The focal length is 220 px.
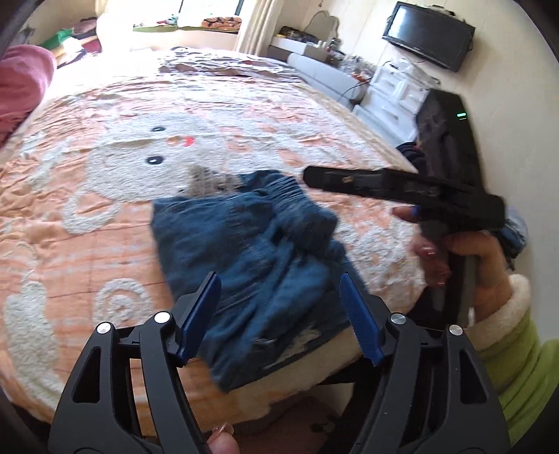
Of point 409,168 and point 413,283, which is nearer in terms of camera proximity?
point 413,283

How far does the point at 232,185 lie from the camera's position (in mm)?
241

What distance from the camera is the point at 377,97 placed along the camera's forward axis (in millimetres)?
1237

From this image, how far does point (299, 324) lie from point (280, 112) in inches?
21.02

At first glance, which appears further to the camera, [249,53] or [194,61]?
[249,53]

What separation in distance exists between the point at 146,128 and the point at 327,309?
16.82 inches

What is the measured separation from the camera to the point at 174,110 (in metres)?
0.403

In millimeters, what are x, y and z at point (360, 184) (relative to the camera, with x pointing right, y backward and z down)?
(54, -134, -25)

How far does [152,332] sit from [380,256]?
28.2cm

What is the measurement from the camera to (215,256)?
16.6cm

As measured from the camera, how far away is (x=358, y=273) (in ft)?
0.795

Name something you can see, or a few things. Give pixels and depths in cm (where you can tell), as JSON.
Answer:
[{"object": "white dresser", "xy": [391, 91], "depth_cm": 112.1}, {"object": "wall TV", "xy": [430, 35]}]

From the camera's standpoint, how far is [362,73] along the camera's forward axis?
1408 mm

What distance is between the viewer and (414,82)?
36.96 inches

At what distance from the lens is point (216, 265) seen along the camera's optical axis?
0.162 m

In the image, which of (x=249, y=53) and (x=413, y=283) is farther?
(x=249, y=53)

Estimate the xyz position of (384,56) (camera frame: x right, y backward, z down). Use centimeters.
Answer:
(95.6, -134.0, -151.0)
